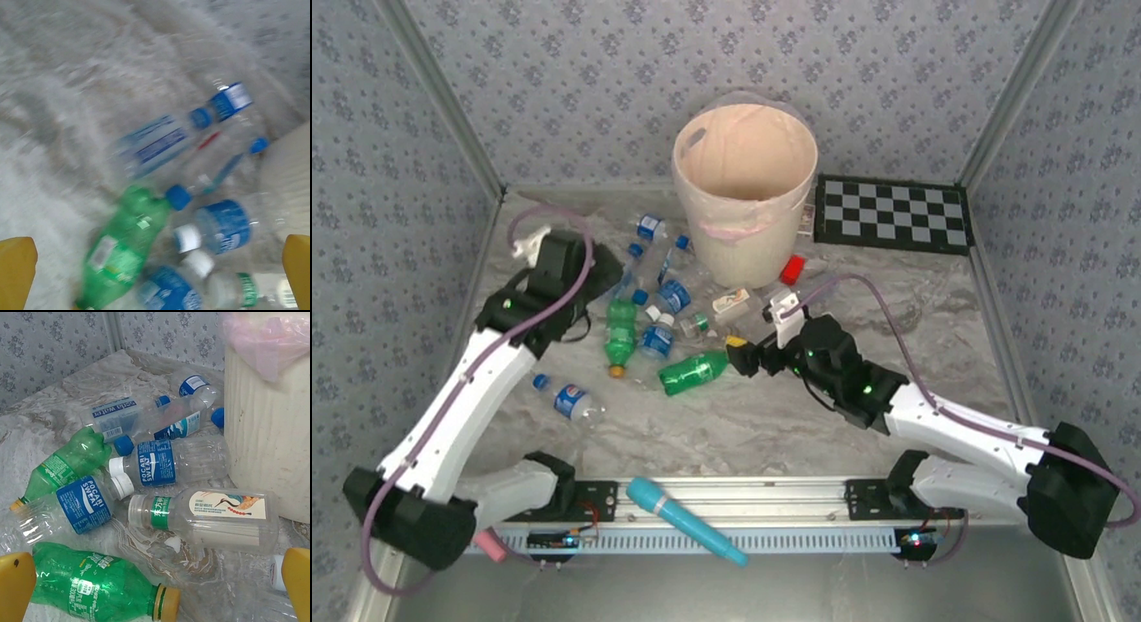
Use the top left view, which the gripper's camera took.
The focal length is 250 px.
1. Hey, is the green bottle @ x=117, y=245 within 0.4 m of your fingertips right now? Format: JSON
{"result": true}
